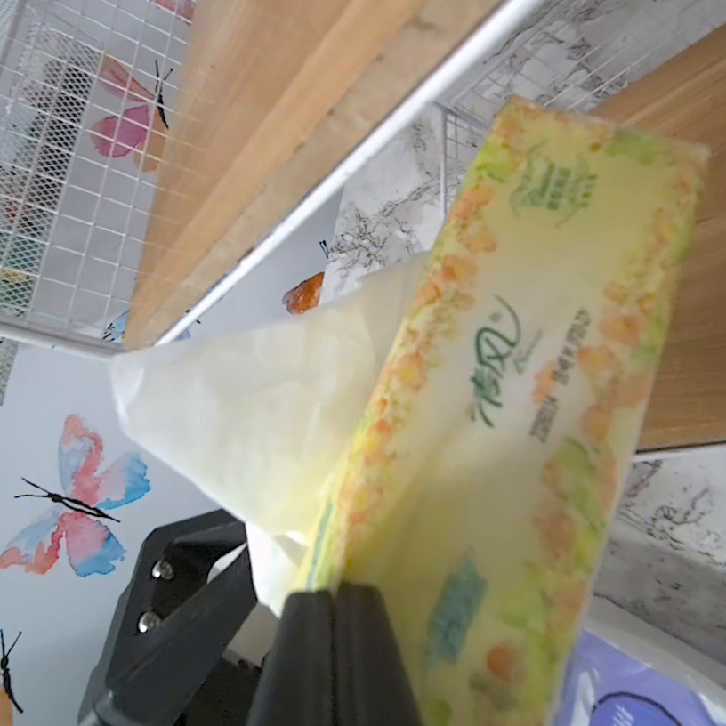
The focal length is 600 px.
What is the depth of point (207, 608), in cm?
17.3
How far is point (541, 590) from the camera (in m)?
0.088
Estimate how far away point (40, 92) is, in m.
0.431
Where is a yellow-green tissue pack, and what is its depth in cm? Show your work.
Position in the image: (474, 484)
Endpoints: (360, 422), (617, 493)
Span in pixels = √((617 − 360)² + (493 − 422)²) = 267 px
Real span ≈ 4.0 cm
Depth = focal length × real span ÷ span in pixels = 600 × 4.0 ÷ 267 = 9.0 cm
